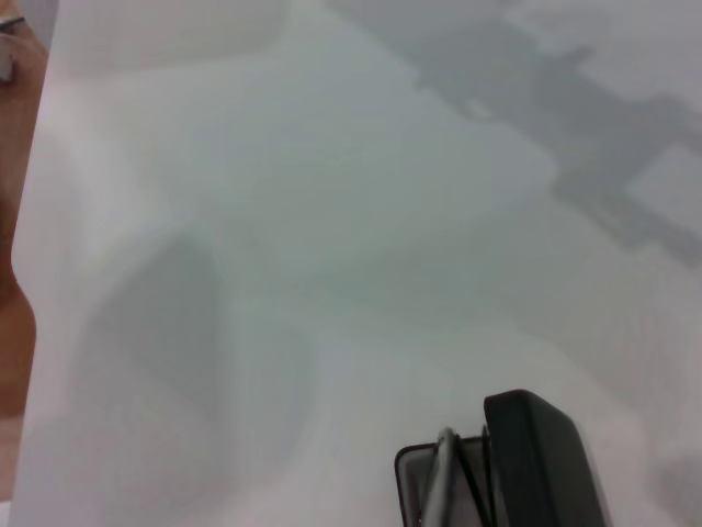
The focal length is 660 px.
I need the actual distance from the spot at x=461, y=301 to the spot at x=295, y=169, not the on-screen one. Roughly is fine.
About 12 centimeters.

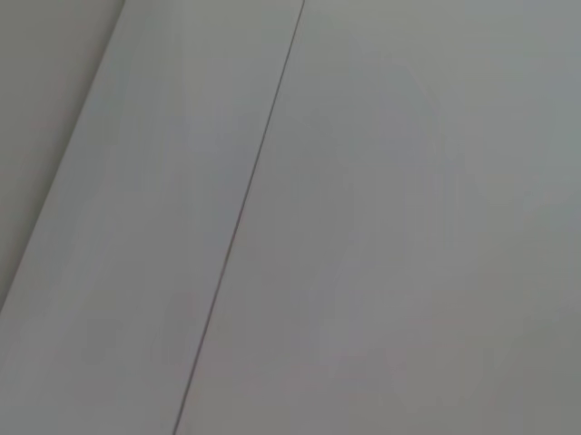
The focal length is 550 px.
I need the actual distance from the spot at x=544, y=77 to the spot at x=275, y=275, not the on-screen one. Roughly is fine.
About 29 centimeters.

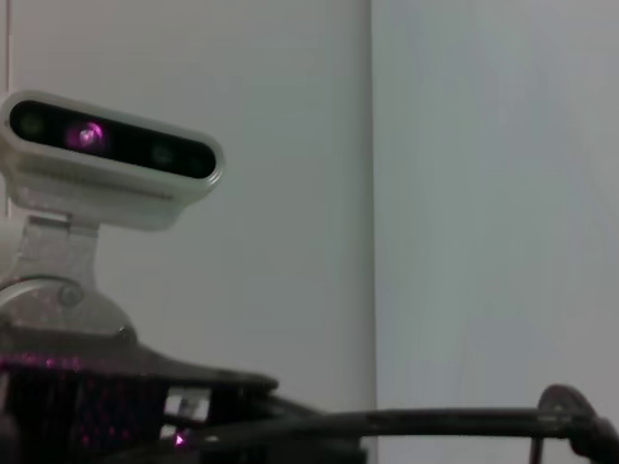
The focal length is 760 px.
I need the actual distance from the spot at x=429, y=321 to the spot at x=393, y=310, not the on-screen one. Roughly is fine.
About 7 centimeters.

